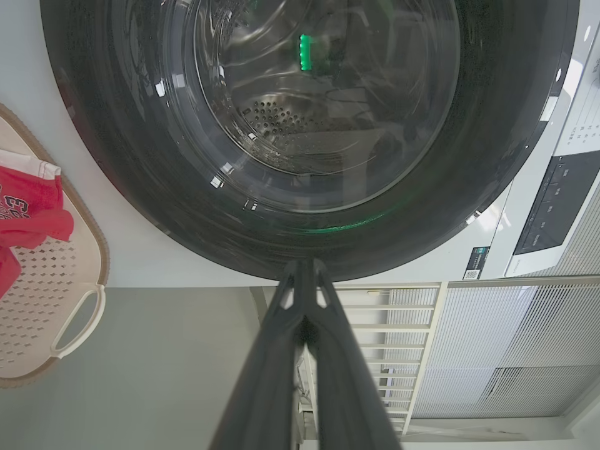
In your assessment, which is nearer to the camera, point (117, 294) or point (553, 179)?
point (553, 179)

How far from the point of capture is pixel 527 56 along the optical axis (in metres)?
0.244

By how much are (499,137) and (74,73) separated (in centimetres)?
41.1

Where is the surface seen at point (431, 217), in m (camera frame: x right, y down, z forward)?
(0.148, -0.008, 0.344)

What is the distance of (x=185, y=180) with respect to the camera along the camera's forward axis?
34.6 cm

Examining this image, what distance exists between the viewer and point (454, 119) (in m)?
0.302

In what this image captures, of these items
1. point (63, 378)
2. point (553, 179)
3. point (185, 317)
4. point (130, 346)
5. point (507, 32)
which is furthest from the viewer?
point (185, 317)

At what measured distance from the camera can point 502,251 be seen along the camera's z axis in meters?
0.414

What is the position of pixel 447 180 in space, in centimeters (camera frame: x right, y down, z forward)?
(15.7, -4.7, 32.6)

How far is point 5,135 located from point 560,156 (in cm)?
61.6

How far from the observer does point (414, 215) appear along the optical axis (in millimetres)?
348

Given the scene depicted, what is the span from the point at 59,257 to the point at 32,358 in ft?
0.456

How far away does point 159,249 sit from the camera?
454 millimetres

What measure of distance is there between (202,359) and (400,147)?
974 mm

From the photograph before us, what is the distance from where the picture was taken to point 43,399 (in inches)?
18.73

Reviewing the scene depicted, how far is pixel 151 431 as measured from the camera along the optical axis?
0.742 meters

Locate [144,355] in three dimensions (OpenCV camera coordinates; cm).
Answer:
(-37.2, 31.1, 73.5)

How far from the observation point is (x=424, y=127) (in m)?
0.319

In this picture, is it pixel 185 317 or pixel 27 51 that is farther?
pixel 185 317

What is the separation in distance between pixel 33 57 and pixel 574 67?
0.542 meters

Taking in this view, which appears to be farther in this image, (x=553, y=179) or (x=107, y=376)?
(x=107, y=376)

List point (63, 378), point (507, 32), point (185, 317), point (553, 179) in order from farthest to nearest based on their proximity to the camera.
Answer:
1. point (185, 317)
2. point (63, 378)
3. point (553, 179)
4. point (507, 32)

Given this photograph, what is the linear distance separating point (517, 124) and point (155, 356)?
0.873m
